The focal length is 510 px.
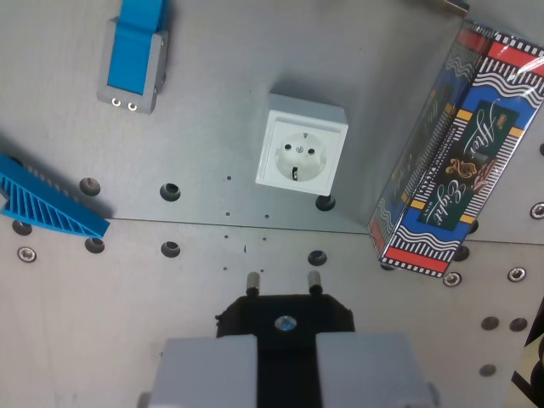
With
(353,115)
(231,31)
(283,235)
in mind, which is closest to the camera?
(231,31)

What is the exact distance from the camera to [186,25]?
1.292 feet

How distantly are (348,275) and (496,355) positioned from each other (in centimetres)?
19.3

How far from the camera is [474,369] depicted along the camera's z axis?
558 millimetres

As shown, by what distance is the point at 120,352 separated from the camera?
1.747 feet

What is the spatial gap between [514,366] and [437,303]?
0.13 meters

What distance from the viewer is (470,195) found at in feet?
1.31

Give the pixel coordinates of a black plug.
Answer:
(284,317)

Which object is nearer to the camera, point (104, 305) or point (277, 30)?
point (277, 30)

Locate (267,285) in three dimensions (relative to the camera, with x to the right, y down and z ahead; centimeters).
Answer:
(-1.1, 7.4, 50.3)

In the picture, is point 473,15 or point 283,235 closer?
point 473,15

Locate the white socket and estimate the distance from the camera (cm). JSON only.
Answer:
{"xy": [302, 153], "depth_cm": 40.8}

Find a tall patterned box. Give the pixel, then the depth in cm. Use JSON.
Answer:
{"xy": [459, 153], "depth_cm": 38.3}

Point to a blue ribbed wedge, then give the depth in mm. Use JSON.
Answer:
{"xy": [47, 204], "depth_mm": 426}

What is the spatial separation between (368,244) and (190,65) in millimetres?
226

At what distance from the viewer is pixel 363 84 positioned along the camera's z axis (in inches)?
16.42

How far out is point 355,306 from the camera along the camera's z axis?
51.6cm

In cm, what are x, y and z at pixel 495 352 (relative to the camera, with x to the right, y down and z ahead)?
(22.9, 15.1, 54.7)

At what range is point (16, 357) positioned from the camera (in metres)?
0.53

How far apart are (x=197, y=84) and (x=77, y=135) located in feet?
0.37

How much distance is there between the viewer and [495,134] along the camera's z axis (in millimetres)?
377
